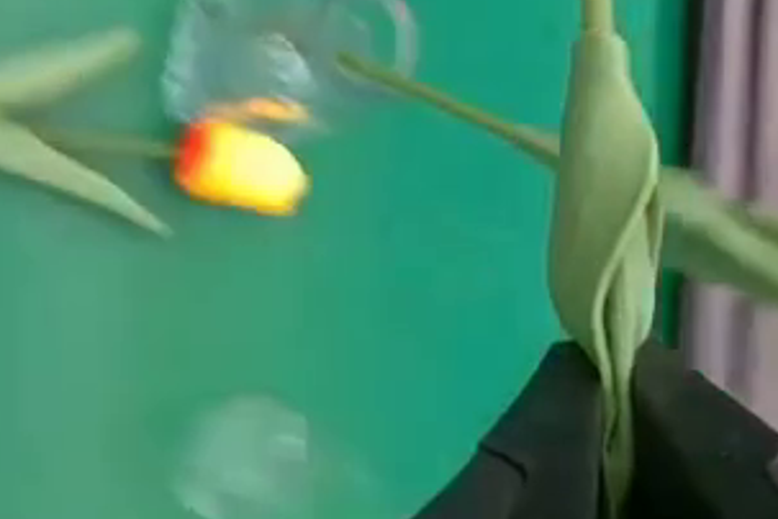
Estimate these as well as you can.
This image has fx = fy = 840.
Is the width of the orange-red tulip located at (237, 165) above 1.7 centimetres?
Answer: yes
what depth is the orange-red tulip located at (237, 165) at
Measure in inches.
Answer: 12.5 inches
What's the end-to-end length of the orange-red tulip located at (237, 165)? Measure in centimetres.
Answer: 4.9 centimetres
